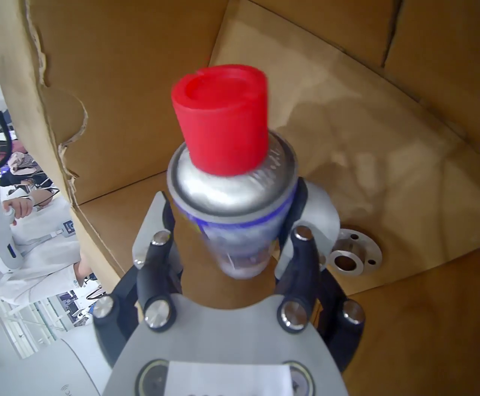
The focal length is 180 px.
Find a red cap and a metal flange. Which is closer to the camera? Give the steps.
Red cap: at (221, 116), depth ≈ 5.5 cm
Metal flange: at (353, 258), depth ≈ 15.7 cm
Depths: 5.5 < 15.7
Closer: red cap
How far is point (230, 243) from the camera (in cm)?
8.3
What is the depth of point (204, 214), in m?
0.07
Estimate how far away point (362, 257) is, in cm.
15.6
